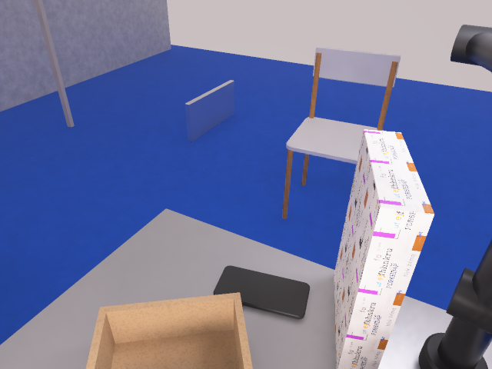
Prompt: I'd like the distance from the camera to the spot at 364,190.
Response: 466 mm

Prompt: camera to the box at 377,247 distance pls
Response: 392 mm

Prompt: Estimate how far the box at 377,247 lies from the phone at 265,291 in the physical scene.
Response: 290 mm

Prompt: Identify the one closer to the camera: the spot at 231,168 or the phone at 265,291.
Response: The phone at 265,291

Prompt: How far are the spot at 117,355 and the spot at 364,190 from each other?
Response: 421 mm

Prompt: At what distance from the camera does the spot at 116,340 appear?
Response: 550 mm

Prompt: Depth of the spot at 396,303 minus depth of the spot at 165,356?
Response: -108 mm

